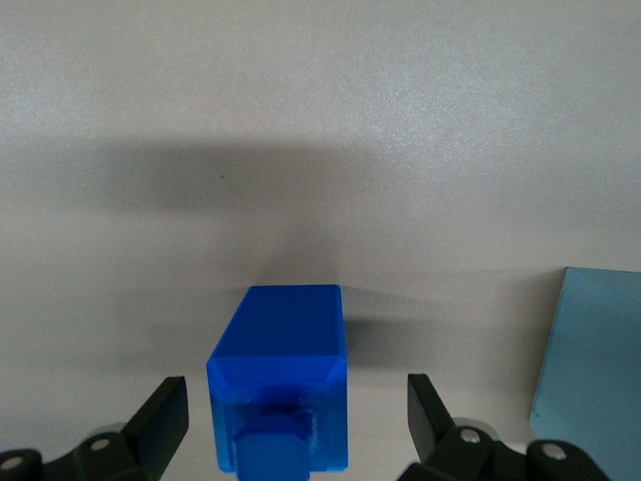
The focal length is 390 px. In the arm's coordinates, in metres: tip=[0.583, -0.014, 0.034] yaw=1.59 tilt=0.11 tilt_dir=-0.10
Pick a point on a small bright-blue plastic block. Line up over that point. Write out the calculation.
Small bright-blue plastic block: at (276, 366)
Going straight down, the gripper lands at: (300, 373)
Error right in the image ≈ -0.005 m
Error up in the image ≈ 0.020 m
Image right, in the arm's axes = (cos(yaw), sin(yaw)) = (cos(1.59), sin(1.59)) = (-0.019, 1.000)
Image up, in the arm's axes = (-sin(yaw), cos(yaw)) = (-1.000, -0.019)
Move = error right · image right + error up · image up = -0.005 · (-0.019, 1.000) + 0.020 · (-1.000, -0.019) = (-0.020, -0.005) m
New position = tip + move = (0.583, -0.014) + (-0.020, -0.005) = (0.563, -0.019) m
Distance to move = √((-0.020)² + (-0.005)²) = 0.021 m
Lined up before moving (within 0.02 m)? 0.021 ≥ 0.02, so no
